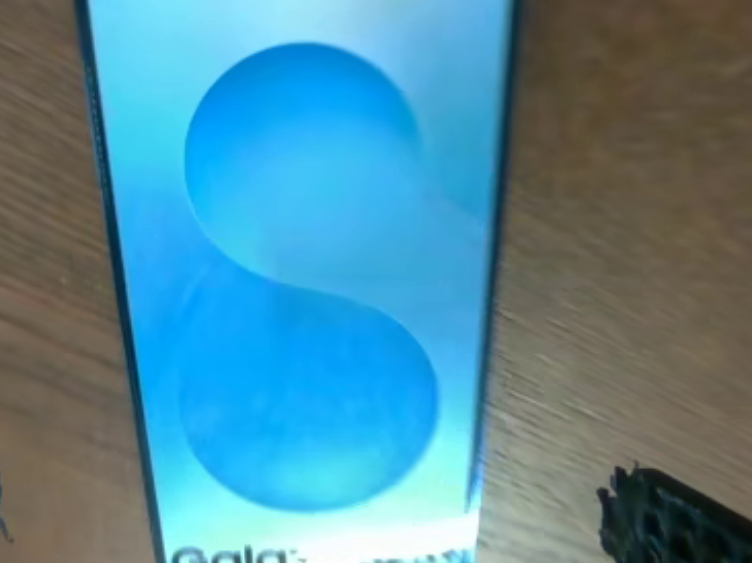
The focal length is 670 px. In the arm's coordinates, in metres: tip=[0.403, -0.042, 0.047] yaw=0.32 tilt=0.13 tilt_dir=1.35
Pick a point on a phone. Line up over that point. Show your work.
Phone: pixel (298, 15)
Spot straight below the gripper: (297, 351)
Error right in the image ≈ 0.001 m
Error up in the image ≈ 0.065 m
Image right, in the arm's axes = (cos(yaw), sin(yaw)) = (cos(0.32), sin(0.32)) = (0.949, 0.315)
Image up, in the arm's axes = (-sin(yaw), cos(yaw)) = (-0.315, 0.949)
Move = error right × image right + error up × image up = 0.001 × (0.949, 0.315) + 0.065 × (-0.315, 0.949) = (-0.020, 0.062) m
Goal = tip + move = (0.403, -0.042) + (-0.020, 0.062) = (0.383, 0.020) m
Length of the move = √((-0.020)² + 0.062²) = 0.065 m
Lined up to begin with (within 0.02 m)? 0.065 ≥ 0.02, so no
